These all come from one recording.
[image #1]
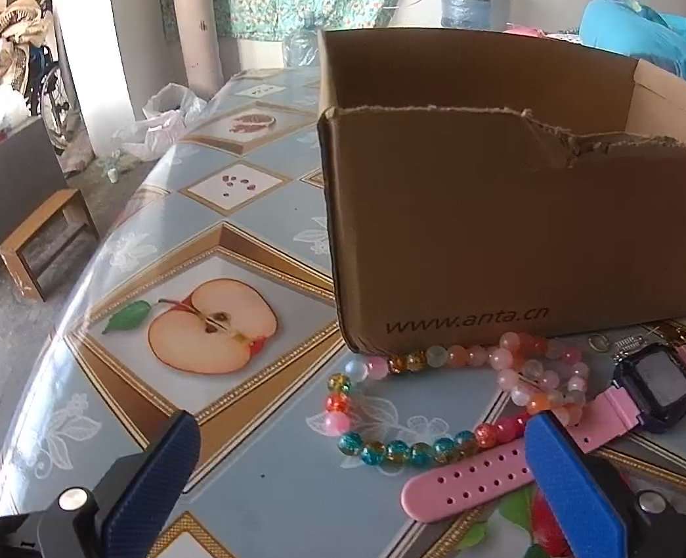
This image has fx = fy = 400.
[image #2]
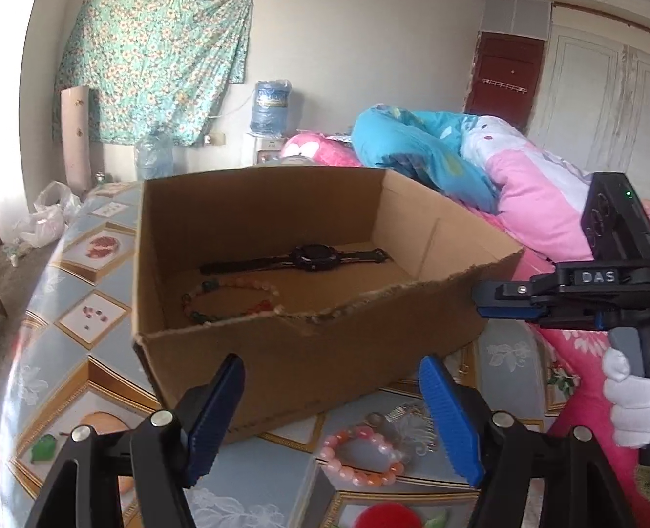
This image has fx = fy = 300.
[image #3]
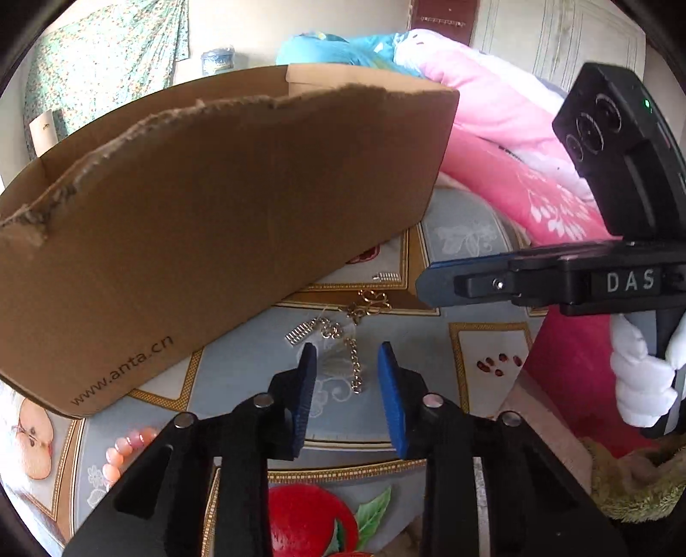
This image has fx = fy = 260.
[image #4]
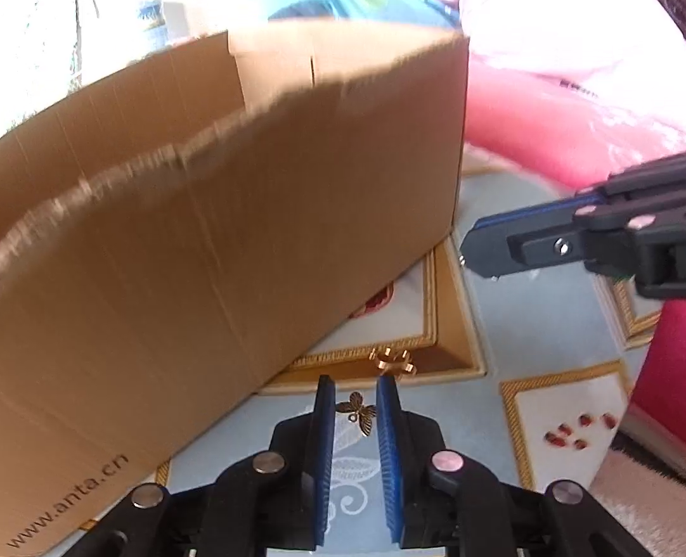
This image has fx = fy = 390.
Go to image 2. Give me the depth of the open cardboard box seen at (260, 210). 32.1 centimetres
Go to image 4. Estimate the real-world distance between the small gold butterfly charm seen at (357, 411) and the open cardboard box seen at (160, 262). 9.6 centimetres
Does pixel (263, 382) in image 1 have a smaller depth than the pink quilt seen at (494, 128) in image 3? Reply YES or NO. YES
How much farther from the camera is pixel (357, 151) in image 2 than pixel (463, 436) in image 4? 52.6 centimetres
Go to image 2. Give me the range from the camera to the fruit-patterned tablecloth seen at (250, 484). 14.7 centimetres
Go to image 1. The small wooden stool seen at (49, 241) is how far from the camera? 108.6 centimetres
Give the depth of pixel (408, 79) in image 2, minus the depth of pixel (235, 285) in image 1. 201.1 centimetres
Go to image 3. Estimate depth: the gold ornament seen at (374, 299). 15.7 centimetres
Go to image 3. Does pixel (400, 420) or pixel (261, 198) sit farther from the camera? pixel (261, 198)
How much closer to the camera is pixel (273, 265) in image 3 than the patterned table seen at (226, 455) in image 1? 2.9 centimetres
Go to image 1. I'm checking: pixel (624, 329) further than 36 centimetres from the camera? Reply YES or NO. NO
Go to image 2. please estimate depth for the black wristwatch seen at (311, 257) 34.4 centimetres
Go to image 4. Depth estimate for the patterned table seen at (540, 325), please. 17.1 centimetres
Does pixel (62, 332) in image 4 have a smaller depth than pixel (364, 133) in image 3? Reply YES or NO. YES
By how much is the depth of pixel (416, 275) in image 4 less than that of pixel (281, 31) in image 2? 145.7 centimetres
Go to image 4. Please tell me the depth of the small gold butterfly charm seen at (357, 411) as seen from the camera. 15.0 centimetres
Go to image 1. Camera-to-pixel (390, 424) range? 16.0 centimetres
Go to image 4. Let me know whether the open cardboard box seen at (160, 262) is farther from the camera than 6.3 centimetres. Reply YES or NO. YES
